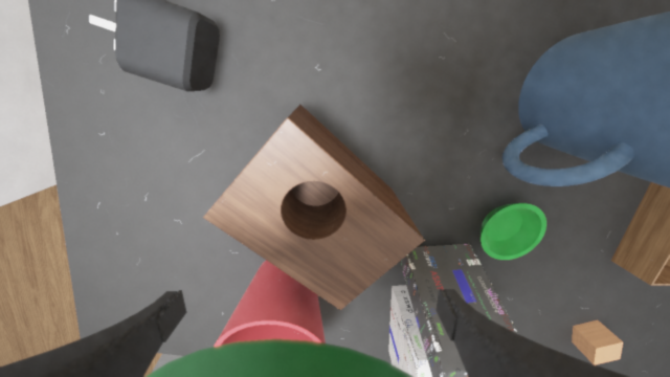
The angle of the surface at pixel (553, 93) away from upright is 3 degrees.
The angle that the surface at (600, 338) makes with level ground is 90 degrees.
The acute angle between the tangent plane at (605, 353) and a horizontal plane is 0 degrees.
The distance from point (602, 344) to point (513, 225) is 7.1 inches.
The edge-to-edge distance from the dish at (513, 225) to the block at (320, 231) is 3.4 inches.
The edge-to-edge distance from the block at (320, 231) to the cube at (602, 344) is 11.3 inches.
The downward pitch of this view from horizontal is 68 degrees.
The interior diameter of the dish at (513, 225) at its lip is 1.9 inches.
